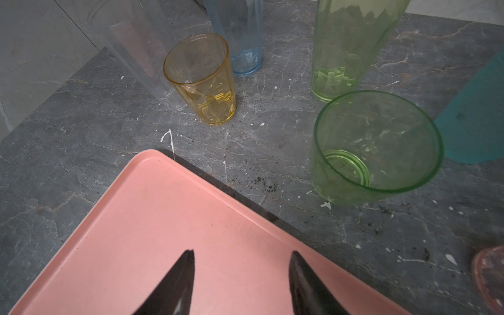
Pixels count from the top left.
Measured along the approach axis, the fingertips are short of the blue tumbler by 0.216 metres.
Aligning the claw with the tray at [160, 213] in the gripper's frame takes 0.104 metres to the left and 0.081 metres down.
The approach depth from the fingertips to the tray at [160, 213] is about 0.117 metres.
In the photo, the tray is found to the left of the gripper.
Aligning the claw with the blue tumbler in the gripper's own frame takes 0.003 metres to the left and 0.137 metres up.
